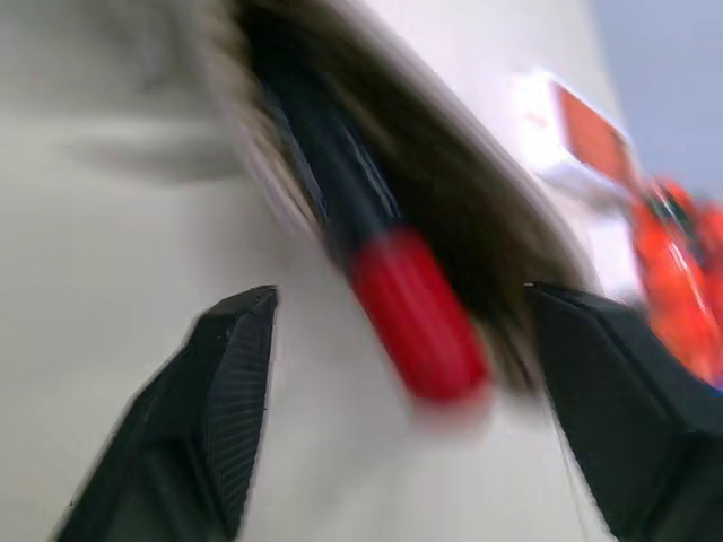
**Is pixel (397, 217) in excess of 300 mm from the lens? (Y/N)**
N

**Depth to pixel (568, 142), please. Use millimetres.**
374 mm

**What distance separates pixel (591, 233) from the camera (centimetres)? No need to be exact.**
40 cm

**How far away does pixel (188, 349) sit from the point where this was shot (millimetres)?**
69 mm

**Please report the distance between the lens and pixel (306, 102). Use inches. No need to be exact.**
5 in

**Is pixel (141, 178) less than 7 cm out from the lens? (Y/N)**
N

